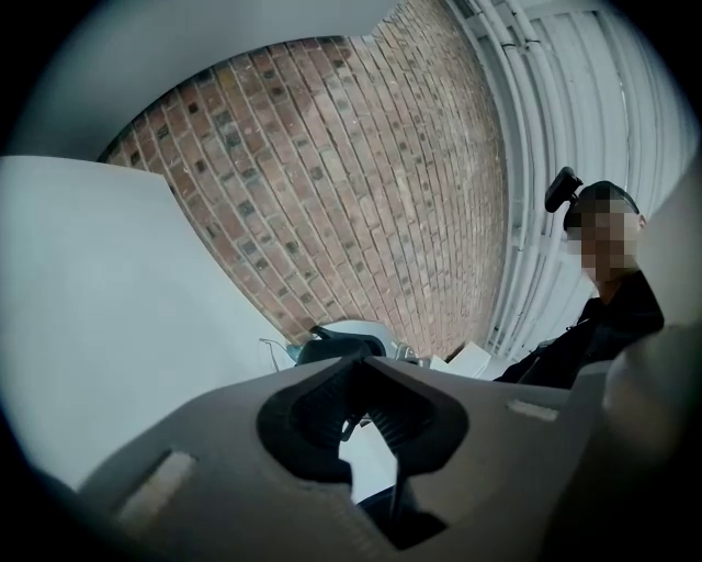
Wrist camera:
> What depth would a depth sensor at the camera report for the spot at (382, 153)?
A. 80 cm B. 51 cm
B. 51 cm
> how far between the spot at (371, 239) and the spot at (213, 338)
A. 57 cm B. 124 cm
A. 57 cm
> Tell me if the spot at (349, 176) is farther away than the spot at (268, 362).
A. Yes B. No
A. Yes
> If I drew a straight line from the spot at (268, 362) to the spot at (382, 153), how long would it be?
A. 53 cm B. 77 cm
B. 77 cm
> So how far away from us is the spot at (269, 195) in this picture?
A. 88 cm B. 43 cm
B. 43 cm
> At what distance from the camera does the spot at (472, 208) appear?
A. 236 cm B. 81 cm C. 403 cm D. 139 cm
B. 81 cm
